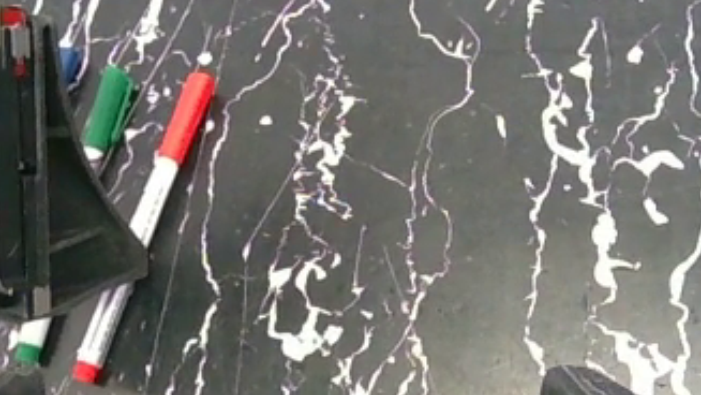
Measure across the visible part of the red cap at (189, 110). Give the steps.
Real span ~ 4.2 cm
Endpoints: (169, 160), (204, 74)
Apparent span = sqrt((204 - 169)**2 + (160 - 74)**2) = 93 px
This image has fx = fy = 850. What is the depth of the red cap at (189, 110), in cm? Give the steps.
Depth = focal length * real span / apparent span = 850 * 4.2 / 93 = 38.4 cm
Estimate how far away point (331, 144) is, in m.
0.357
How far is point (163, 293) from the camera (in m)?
0.356
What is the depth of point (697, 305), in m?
0.296
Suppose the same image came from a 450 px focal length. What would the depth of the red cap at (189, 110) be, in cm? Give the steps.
Depth = focal length * real span / apparent span = 450 * 4.2 / 93 = 20.3 cm
